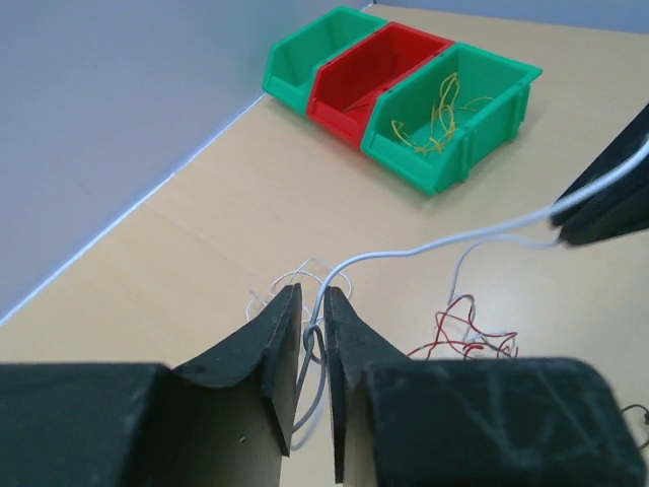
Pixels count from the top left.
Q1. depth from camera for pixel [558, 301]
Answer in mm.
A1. 360 mm

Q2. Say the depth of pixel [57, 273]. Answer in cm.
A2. 52.8 cm

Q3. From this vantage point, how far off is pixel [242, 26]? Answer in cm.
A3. 59.7 cm

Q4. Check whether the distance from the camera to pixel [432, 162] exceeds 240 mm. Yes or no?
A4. yes

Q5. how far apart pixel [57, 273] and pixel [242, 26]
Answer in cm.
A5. 44.3 cm

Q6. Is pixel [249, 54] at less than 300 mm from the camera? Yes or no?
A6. no

